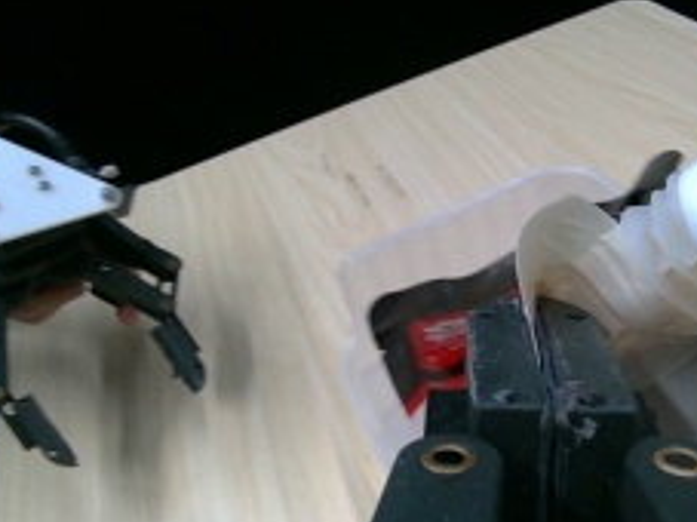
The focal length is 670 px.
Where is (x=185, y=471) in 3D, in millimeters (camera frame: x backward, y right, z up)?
(-359, -83, -110)

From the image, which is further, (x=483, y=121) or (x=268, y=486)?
(x=483, y=121)

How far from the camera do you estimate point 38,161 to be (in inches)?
11.93

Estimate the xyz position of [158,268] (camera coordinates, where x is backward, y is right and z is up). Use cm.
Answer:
(-37.5, -9.8, -0.5)

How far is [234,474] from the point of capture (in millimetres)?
348

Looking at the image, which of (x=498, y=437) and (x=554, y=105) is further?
(x=554, y=105)

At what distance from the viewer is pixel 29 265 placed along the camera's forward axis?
34.0 centimetres

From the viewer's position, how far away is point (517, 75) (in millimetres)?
580

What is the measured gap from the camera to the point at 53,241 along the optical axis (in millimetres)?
347

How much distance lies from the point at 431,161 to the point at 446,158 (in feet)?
0.040

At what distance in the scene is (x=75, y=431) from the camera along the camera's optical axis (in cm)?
40.7

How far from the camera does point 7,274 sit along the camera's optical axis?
1.098 feet

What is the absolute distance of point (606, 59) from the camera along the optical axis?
1.835 feet

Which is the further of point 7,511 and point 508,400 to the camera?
point 7,511

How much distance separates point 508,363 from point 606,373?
13 mm

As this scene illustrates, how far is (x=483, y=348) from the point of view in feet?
0.293

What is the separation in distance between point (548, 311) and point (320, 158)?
1.547ft

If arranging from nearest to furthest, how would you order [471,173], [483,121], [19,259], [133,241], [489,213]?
[489,213] → [19,259] → [133,241] → [471,173] → [483,121]

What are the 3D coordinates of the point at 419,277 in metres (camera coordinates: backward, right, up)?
(-0.317, 0.034, -0.008)

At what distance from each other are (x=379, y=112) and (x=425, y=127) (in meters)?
0.057

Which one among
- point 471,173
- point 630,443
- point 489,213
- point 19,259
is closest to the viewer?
point 630,443

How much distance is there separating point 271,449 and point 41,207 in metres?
0.156

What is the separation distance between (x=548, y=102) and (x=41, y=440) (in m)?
0.421
